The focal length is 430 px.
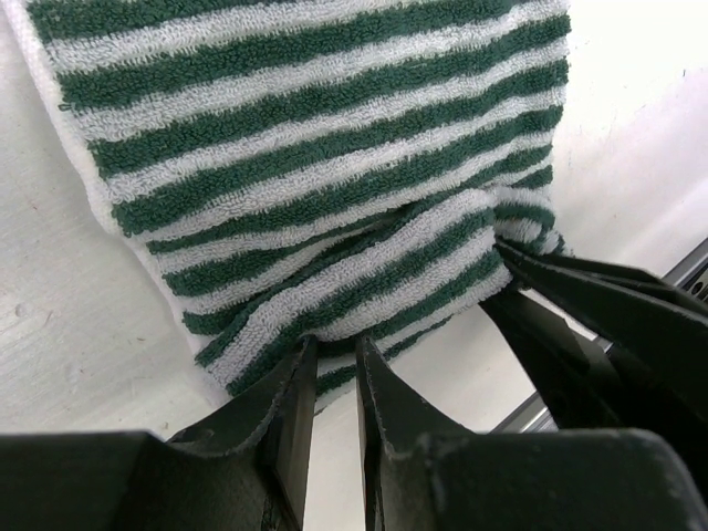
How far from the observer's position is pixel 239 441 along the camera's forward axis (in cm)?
6.6

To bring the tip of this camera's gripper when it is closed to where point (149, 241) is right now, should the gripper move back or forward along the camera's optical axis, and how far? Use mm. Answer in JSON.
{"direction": "back", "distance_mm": 29}

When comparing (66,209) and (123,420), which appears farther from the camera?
(123,420)

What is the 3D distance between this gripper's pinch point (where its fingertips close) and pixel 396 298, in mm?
25

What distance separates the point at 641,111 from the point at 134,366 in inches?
11.75

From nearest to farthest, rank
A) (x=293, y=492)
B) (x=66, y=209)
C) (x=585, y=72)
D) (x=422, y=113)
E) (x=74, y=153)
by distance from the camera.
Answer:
1. (x=293, y=492)
2. (x=74, y=153)
3. (x=66, y=209)
4. (x=422, y=113)
5. (x=585, y=72)

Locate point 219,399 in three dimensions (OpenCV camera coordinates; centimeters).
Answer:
(-4.5, 4.1, 13.6)

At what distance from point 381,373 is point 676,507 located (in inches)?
3.05

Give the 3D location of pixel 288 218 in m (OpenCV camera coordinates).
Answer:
(-0.022, -0.015, 0.132)

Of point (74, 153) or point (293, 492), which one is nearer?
point (293, 492)

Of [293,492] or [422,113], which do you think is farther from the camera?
[422,113]

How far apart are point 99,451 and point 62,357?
13.2 cm

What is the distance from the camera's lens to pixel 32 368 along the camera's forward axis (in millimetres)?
136

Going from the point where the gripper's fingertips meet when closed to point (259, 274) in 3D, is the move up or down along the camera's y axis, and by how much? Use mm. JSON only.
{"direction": "up", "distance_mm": 23}

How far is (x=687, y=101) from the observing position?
0.910 ft

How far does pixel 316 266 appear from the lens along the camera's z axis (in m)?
0.145

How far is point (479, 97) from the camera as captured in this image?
154mm

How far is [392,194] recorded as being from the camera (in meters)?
0.147

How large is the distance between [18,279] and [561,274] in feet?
0.569

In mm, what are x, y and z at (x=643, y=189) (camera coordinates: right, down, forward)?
(190, -53, 288)

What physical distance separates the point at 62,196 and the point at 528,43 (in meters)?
0.162

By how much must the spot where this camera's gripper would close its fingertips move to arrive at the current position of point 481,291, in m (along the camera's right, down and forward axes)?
(0.055, -0.016, 0.018)

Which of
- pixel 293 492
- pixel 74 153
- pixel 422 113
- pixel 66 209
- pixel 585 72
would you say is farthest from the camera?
pixel 585 72

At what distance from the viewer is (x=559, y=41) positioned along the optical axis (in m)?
0.157

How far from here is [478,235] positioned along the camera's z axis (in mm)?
162

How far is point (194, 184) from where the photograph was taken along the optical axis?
0.117 meters
